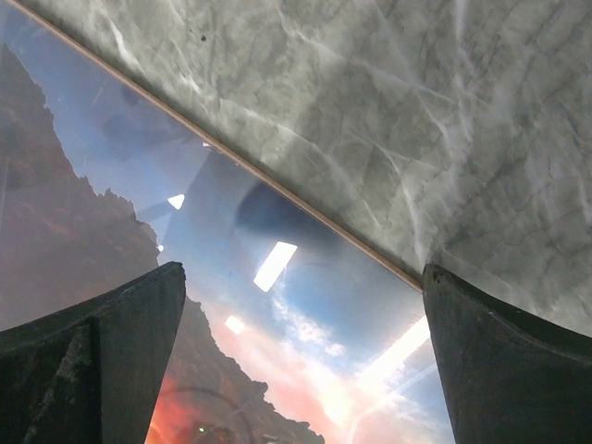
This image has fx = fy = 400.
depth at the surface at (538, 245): 5.1 inches
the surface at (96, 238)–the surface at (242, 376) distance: 4.1 inches
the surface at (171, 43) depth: 6.2 inches
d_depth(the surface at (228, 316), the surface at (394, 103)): 2.4 inches
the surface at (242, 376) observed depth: 8.0 inches
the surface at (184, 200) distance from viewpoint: 7.2 inches
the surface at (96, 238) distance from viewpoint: 8.4 inches
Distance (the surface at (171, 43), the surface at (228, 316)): 4.8 inches
